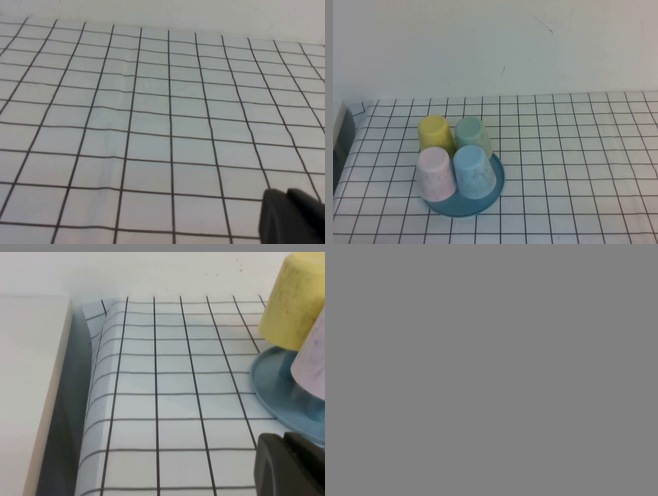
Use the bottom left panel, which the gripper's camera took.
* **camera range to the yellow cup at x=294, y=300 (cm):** 32
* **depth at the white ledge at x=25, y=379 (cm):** 39
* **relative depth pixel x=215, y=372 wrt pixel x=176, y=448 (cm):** 10
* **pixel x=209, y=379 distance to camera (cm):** 40
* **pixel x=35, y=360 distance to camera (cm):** 42
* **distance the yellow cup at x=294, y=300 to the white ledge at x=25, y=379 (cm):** 32
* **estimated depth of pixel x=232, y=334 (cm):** 49
